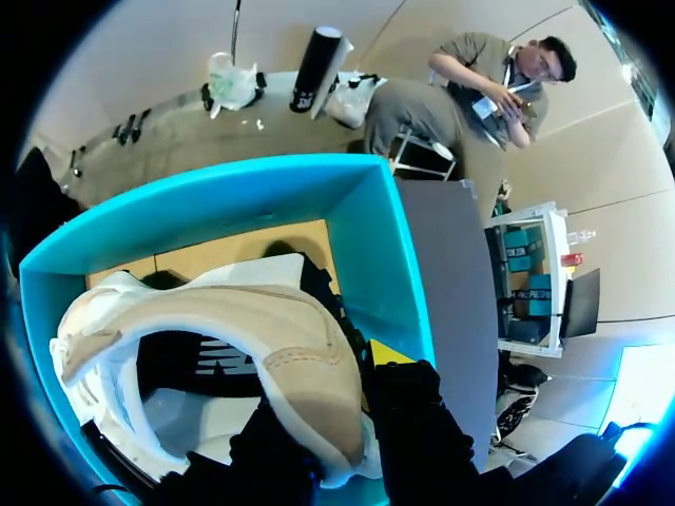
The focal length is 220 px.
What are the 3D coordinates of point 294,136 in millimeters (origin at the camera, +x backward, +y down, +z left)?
(-1071, -682, 322)

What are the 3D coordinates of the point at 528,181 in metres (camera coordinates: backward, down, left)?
(-1.353, -0.654, -1.487)

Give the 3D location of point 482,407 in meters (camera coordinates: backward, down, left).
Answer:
(-0.355, 0.336, -0.294)

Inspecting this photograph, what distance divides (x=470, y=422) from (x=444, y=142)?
1.028 metres

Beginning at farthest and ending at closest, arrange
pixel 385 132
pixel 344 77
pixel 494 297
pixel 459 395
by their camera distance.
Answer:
pixel 344 77, pixel 385 132, pixel 494 297, pixel 459 395

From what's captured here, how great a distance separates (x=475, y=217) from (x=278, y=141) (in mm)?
1067

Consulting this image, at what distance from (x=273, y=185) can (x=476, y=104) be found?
982 millimetres

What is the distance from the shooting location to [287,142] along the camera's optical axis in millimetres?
1052

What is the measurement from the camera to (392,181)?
0.136 m

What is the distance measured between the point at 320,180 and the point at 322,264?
12.4 centimetres

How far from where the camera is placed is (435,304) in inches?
12.66

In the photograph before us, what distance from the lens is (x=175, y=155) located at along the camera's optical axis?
798 millimetres

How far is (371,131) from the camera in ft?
2.712

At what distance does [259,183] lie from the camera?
12.3cm

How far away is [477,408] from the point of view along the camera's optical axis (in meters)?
0.348

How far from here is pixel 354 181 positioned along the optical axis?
158 mm

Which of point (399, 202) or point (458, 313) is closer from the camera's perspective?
point (399, 202)

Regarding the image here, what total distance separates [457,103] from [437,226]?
782mm

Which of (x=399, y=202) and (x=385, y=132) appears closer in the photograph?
(x=399, y=202)

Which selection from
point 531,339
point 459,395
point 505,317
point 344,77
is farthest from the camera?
point 344,77

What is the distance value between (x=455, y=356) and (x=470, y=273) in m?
0.150

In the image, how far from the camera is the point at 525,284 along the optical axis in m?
0.972
